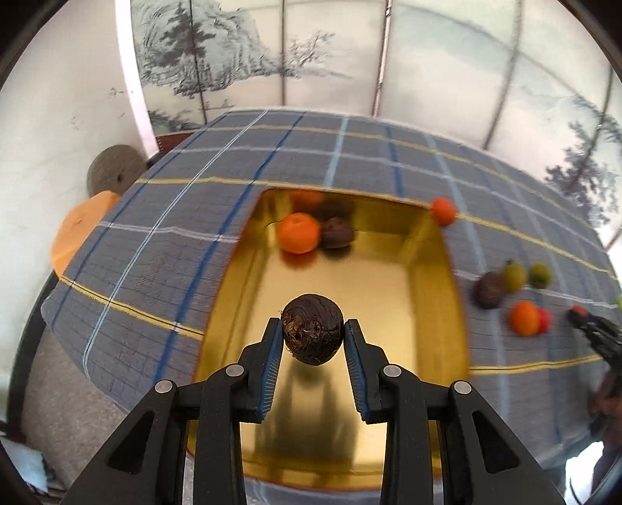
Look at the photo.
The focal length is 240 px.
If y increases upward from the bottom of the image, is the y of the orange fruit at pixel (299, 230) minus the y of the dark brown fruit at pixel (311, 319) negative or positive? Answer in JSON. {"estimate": "positive"}
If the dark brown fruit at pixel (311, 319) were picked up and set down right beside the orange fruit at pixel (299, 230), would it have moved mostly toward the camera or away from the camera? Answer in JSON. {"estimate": "away from the camera"}
